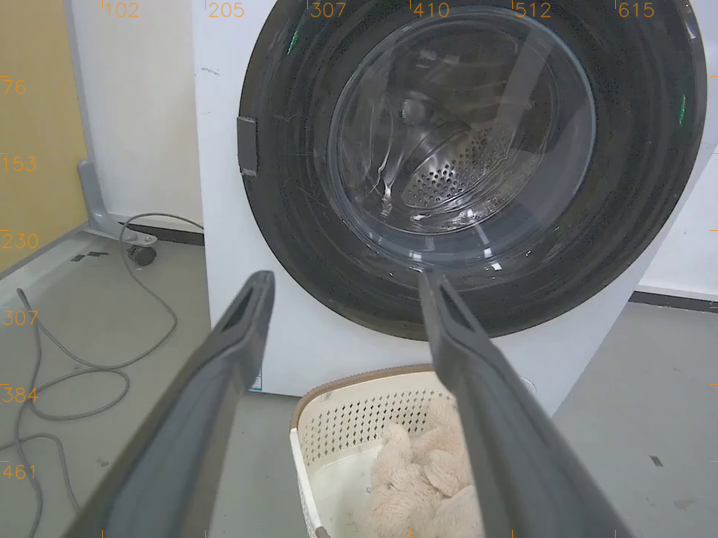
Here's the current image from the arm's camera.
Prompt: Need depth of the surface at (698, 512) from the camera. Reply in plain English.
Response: Looks like 58.7 centimetres.

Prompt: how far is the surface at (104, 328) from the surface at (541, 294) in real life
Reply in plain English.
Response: Close to 84.0 centimetres.

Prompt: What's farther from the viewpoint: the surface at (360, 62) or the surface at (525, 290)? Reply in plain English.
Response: The surface at (525, 290), I'd say.

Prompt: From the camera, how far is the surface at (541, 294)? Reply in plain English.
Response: Somewhere near 47.8 centimetres.

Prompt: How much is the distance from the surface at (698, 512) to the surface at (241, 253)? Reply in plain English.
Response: It's about 85.4 centimetres.

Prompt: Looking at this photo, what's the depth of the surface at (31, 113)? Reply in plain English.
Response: Maybe 73.9 centimetres.

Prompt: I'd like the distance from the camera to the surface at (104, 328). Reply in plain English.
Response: The depth is 76.8 centimetres.

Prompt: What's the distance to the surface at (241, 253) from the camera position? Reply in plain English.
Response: Roughly 49.9 centimetres from the viewpoint.

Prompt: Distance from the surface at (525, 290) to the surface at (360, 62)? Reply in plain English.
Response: That's roughly 34.6 centimetres.

